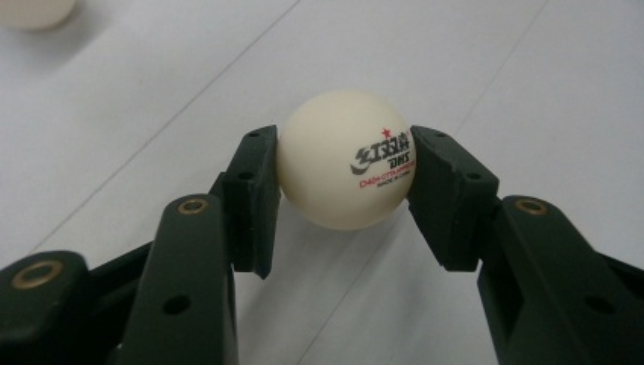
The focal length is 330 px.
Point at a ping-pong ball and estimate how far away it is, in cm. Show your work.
Pixel: (345, 143)
Edges: (296, 110), (394, 208)
Size in the image = √((394 - 296)² + (208 - 110)²) = 139 px
Physical size ≈ 4.2 cm
Depth = focal length × physical size / size in the image = 330 × 4.2 / 139 = 10.0 cm
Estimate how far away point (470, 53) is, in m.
0.15
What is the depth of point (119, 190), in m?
0.12
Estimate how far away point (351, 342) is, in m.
0.11
